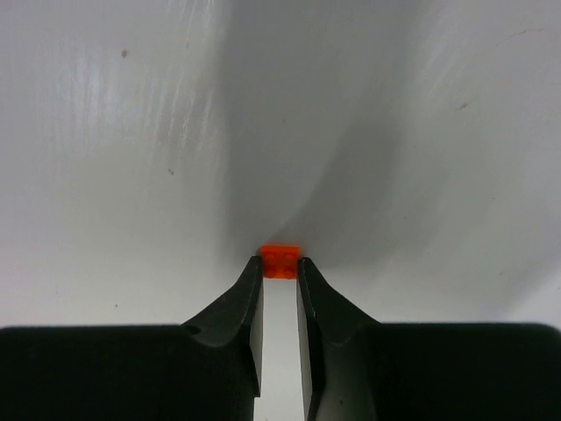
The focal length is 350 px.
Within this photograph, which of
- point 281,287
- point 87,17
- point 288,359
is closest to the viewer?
point 87,17

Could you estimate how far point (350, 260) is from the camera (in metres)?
0.147

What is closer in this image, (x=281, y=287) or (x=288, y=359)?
(x=281, y=287)

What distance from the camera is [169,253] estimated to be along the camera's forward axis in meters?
0.150

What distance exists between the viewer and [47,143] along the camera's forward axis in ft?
0.408

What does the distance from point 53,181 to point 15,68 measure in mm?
41

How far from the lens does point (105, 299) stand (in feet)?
0.556

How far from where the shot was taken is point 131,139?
0.122 metres

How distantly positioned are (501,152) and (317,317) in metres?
0.088

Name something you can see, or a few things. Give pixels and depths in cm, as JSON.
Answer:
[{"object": "orange lego", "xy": [280, 258], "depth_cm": 14.4}]

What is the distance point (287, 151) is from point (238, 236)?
0.043 metres

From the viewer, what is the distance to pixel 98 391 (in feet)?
0.098

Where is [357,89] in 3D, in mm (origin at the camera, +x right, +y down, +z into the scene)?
(22, -40, 109)

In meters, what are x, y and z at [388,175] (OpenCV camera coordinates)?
(0.037, -0.014, 0.125)

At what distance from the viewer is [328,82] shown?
10.8cm

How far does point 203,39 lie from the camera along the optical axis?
10.3 cm

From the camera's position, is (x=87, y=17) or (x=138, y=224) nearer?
(x=87, y=17)

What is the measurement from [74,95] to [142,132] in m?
0.024
